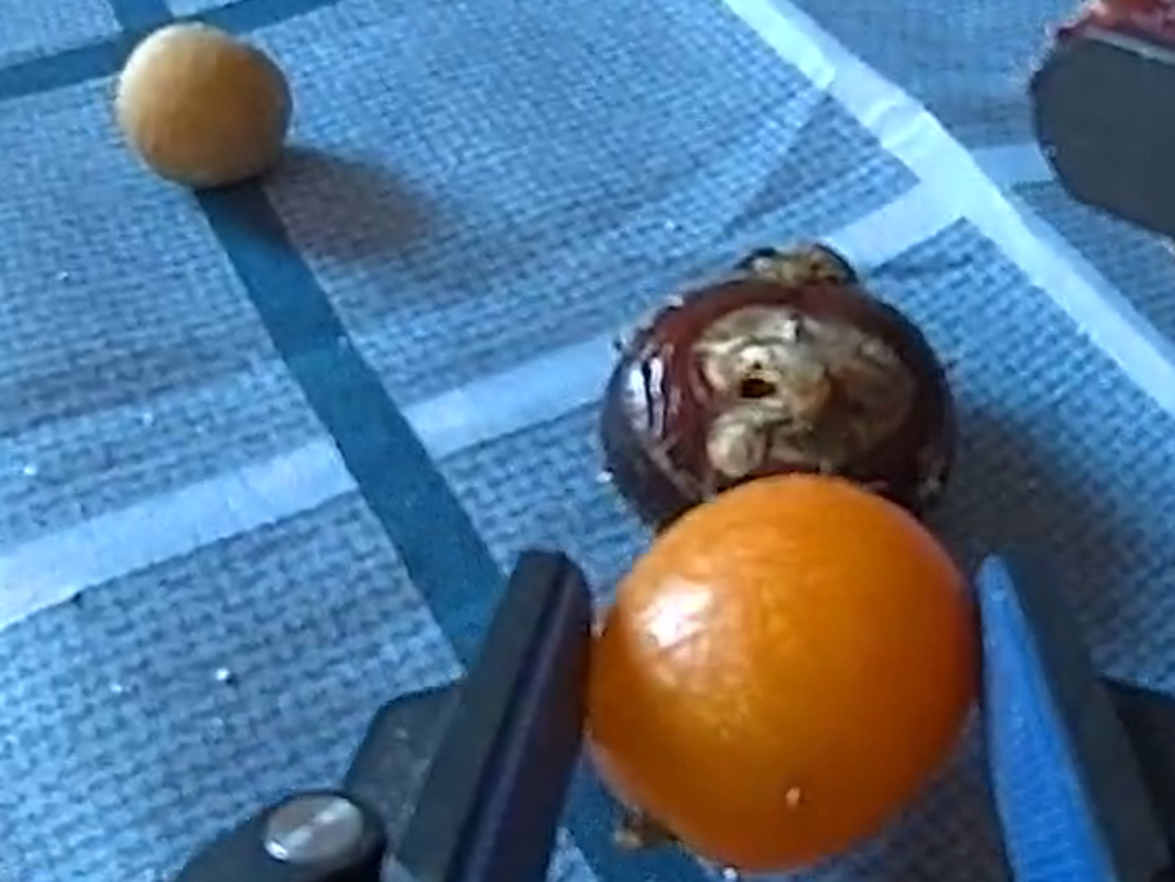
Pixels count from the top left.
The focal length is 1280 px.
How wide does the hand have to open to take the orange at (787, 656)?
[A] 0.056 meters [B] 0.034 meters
[B]
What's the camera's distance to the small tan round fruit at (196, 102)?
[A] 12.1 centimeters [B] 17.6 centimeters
[B]
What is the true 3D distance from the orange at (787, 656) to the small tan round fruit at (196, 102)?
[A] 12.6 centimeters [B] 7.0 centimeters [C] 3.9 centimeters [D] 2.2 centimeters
[A]
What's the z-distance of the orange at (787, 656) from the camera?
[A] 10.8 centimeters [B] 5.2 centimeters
[A]
